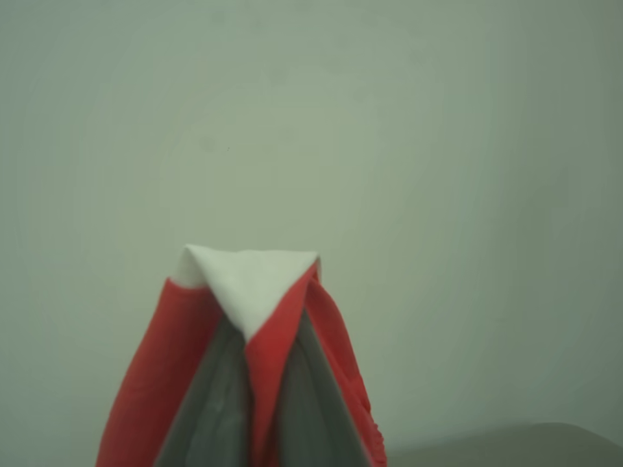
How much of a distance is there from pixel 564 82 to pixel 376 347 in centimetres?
62.0

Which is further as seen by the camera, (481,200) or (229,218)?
(481,200)

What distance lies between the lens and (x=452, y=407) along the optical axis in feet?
2.316

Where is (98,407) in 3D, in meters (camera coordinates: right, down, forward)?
(-0.327, 0.268, 0.437)

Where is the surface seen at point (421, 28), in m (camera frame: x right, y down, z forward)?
(0.173, -0.324, 0.543)

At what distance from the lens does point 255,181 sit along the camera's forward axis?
0.482m

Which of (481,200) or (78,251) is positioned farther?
(481,200)

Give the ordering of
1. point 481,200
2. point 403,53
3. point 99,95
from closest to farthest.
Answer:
point 99,95 → point 403,53 → point 481,200

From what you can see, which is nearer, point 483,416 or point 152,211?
point 152,211

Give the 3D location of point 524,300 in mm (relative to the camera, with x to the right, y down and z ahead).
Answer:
(451, 144, 710)

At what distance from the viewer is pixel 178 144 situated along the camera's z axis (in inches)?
17.31

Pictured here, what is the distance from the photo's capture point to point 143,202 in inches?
17.18

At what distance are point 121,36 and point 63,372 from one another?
18.59 inches

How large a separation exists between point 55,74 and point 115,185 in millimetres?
148

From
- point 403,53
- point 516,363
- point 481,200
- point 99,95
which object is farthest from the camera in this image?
point 516,363

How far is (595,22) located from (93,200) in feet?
3.131

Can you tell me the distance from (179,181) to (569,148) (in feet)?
2.442

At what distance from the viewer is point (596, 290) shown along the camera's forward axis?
782 mm

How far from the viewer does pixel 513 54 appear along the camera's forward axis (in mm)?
611

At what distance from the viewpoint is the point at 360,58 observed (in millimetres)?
514

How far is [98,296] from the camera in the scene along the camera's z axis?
16.82 inches

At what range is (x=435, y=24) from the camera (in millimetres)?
551
